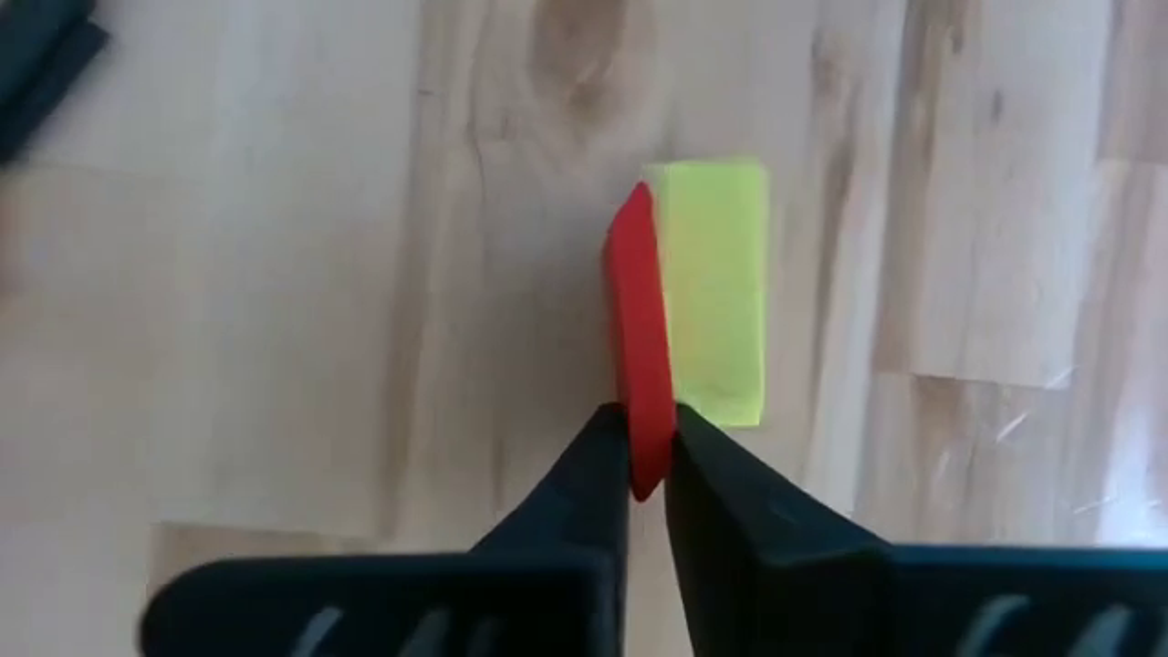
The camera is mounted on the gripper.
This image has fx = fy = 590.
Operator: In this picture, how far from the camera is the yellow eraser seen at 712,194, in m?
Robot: Close to 0.107 m.
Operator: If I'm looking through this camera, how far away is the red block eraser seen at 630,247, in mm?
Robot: 96 mm or so.
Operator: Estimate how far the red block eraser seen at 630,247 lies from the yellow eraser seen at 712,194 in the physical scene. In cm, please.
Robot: Estimated: 2.2 cm.
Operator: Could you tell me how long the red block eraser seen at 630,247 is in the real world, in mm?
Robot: It comes to about 46 mm.
